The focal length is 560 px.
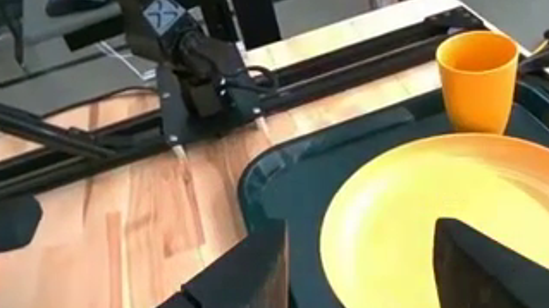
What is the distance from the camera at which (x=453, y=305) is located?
0.303ft

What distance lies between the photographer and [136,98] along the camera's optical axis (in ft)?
2.701

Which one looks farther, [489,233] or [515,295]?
[489,233]

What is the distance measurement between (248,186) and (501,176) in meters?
0.257

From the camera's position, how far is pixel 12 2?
3165 millimetres

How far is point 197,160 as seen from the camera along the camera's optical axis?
2.233ft

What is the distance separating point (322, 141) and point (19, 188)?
1.233 feet

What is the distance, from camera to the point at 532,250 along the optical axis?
17.98 inches

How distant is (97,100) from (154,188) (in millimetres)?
254

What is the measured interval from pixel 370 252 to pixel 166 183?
272 mm

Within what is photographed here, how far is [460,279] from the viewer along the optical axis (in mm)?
89

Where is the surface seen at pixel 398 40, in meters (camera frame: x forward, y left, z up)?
(0.759, -0.172, 0.157)

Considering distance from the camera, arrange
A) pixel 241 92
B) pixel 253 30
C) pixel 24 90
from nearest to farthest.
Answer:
1. pixel 241 92
2. pixel 253 30
3. pixel 24 90

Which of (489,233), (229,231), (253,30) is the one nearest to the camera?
(489,233)

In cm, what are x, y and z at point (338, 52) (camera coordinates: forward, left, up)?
(76.3, -8.9, 14.0)

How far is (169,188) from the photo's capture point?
25.69 inches

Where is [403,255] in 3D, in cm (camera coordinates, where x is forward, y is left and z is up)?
(48.8, -11.5, -9.0)

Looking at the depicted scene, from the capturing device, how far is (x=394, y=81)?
706 millimetres

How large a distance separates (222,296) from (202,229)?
1.718 feet

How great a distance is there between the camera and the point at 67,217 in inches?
25.79

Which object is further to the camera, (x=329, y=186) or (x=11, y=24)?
(x=11, y=24)

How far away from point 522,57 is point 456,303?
63.5 centimetres

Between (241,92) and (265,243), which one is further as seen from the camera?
(241,92)
